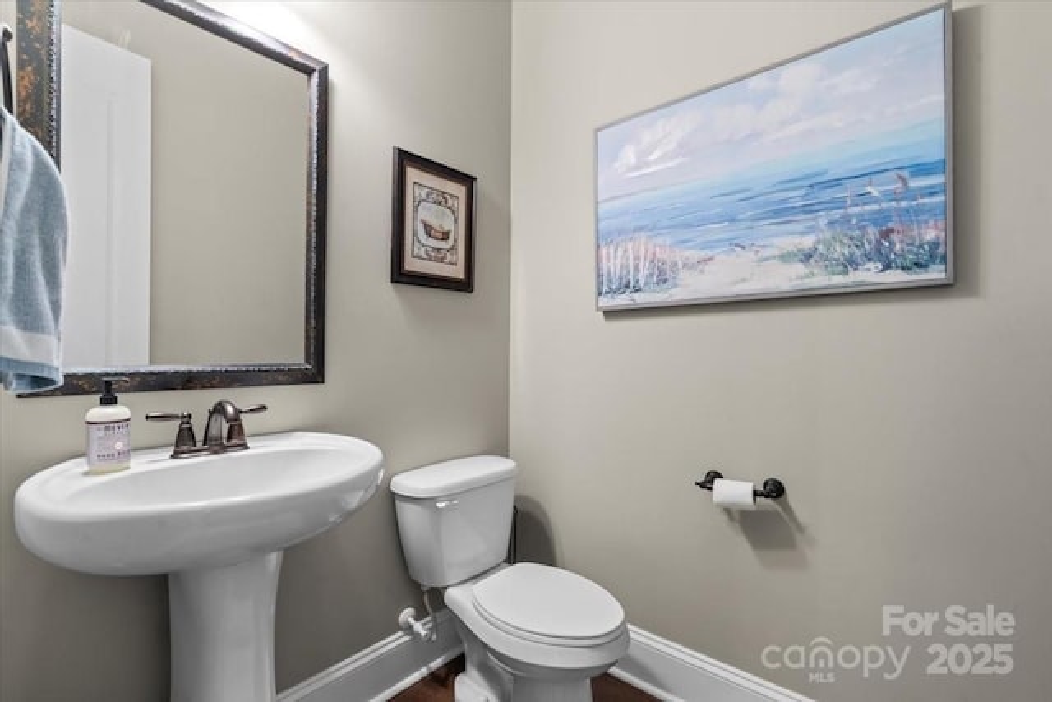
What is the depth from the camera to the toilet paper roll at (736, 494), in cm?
131.4
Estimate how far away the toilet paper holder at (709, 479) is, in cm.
131.3
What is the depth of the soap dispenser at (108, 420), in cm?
90.7
